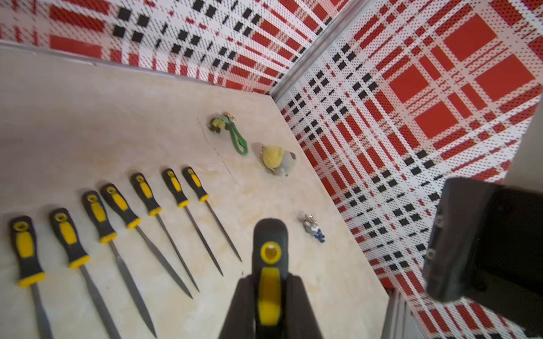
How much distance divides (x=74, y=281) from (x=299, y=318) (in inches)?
10.34

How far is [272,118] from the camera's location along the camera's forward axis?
68.6cm

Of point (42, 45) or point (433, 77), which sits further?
point (433, 77)

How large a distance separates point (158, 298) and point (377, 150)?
660 mm

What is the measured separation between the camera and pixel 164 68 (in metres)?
0.475

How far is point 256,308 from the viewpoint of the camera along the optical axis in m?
0.077

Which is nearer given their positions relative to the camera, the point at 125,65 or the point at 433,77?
the point at 125,65

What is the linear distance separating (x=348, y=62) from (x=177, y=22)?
19.73 inches

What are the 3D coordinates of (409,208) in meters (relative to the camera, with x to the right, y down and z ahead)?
(0.418, 0.110, 0.653)

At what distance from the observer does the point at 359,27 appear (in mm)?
638

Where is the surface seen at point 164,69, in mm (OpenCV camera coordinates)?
(-242, -212, 475)

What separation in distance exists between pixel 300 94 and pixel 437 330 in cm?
83.9

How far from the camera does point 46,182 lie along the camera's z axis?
0.235m

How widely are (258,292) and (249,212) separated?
0.343 metres

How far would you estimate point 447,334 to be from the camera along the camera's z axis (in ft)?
2.145

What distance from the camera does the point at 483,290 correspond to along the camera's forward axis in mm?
128

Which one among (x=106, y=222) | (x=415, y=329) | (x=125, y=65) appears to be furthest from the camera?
(x=415, y=329)

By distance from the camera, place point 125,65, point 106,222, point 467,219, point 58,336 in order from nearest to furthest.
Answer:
point 467,219 < point 58,336 < point 106,222 < point 125,65

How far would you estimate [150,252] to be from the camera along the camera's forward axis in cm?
27.1

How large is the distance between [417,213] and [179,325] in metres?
0.675

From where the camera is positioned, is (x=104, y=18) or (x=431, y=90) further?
(x=431, y=90)

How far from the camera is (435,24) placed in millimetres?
550

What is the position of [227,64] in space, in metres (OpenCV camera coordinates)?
(-0.120, -0.270, 0.580)
